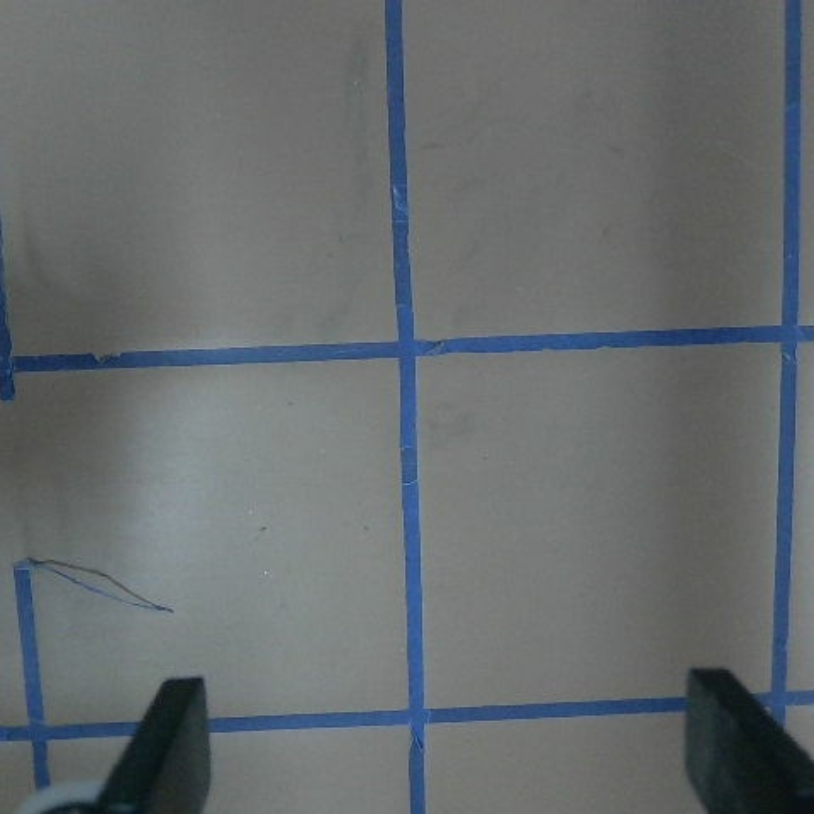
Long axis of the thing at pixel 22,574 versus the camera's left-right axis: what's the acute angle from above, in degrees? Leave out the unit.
88
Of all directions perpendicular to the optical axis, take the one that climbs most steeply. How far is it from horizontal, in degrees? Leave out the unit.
8
